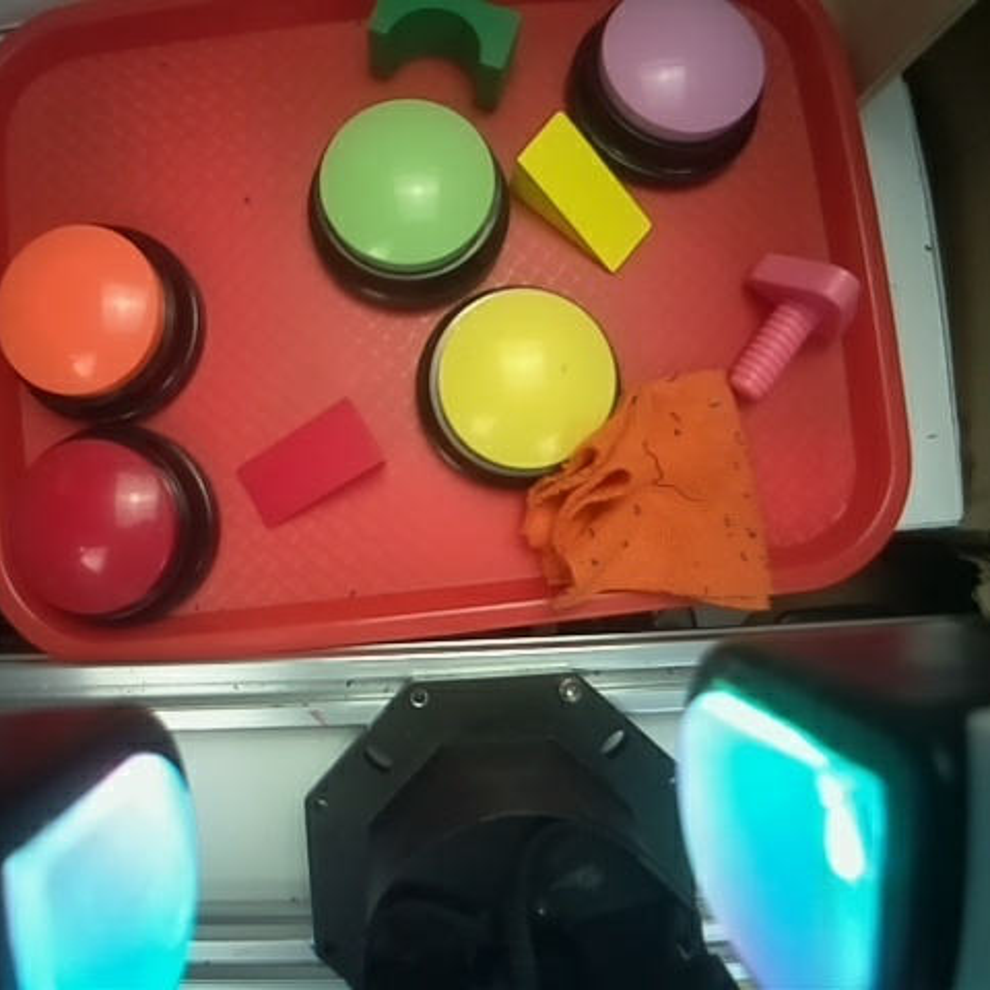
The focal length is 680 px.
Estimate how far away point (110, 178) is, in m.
0.308
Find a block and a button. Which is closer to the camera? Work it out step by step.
Block: pixel (312, 460), depth ~ 29.4 cm
Button: pixel (102, 524), depth ~ 26.3 cm
Compare the depths: 26.3 < 29.4
Closer to the camera: button
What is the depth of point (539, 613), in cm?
28.9
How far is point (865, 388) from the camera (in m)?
0.303
